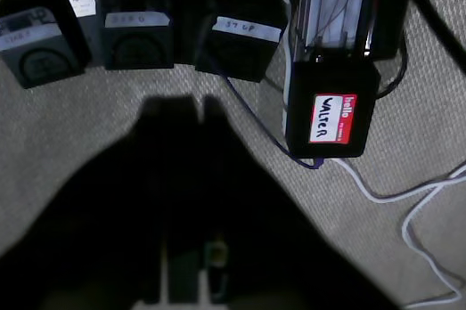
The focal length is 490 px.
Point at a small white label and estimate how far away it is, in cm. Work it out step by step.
Pixel: (227, 25)
Endpoints: (215, 22), (279, 35)
Span in the image = √((279 - 215)² + (35 - 22)²) = 65 px
Physical span ≈ 8.1 cm
Distance = focal length × physical span / span in the image = 490 × 8.1 / 65 = 61.1 cm
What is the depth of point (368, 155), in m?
0.76
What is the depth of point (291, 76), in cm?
60.3
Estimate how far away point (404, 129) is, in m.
0.72
